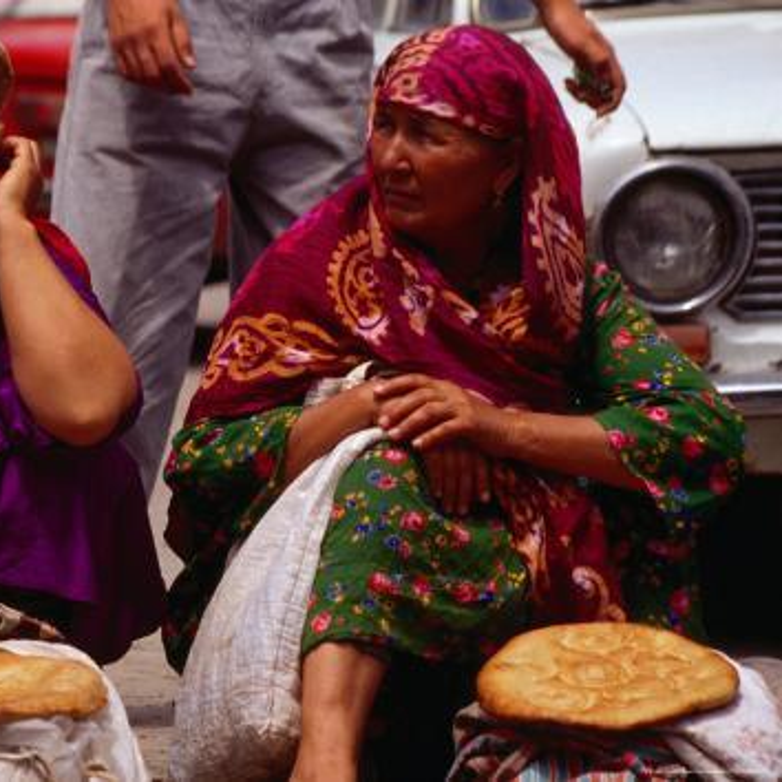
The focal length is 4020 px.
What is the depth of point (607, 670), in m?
5.555
